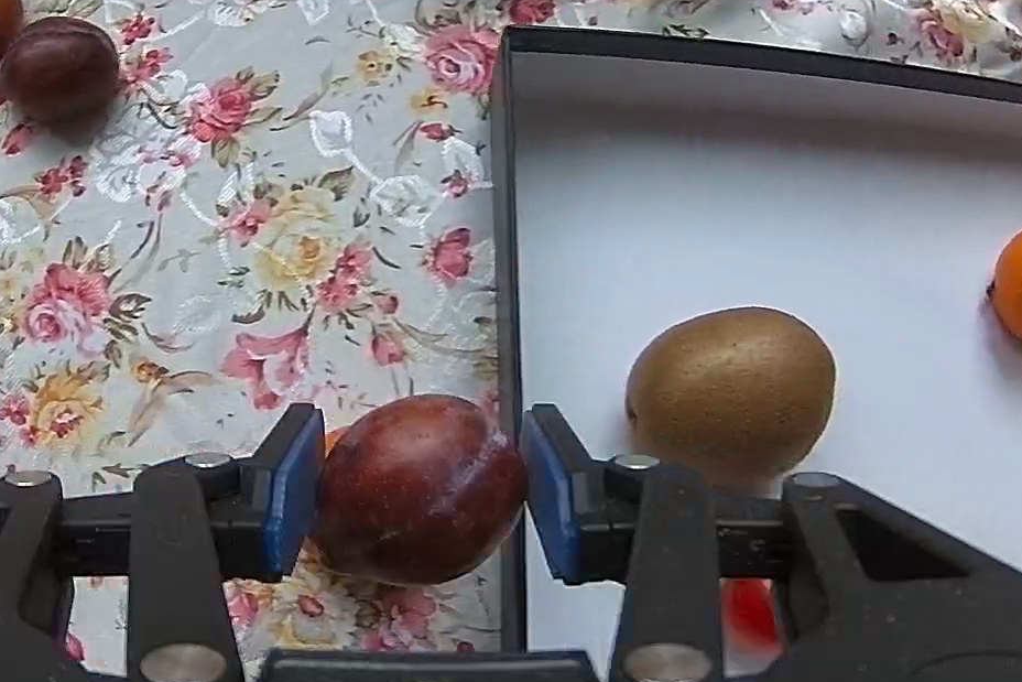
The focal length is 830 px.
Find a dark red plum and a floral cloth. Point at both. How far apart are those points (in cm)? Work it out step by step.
Dark red plum: at (423, 485), depth ≈ 13.5 cm
Floral cloth: at (203, 231), depth ≈ 24.2 cm
Difference in the image plane ≈ 8.0 cm
Depth difference = 24.2 - 13.5 = 10.7 cm
Distance = √(difference in the image plane² + depth difference²) = √(8.0² + 10.7²) = 13.4 cm
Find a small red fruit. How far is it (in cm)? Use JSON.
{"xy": [750, 608], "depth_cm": 19.6}
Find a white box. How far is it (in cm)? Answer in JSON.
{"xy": [808, 176], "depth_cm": 26.3}
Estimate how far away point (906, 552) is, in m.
0.078
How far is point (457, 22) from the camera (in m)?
0.275
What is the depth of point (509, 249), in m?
0.208
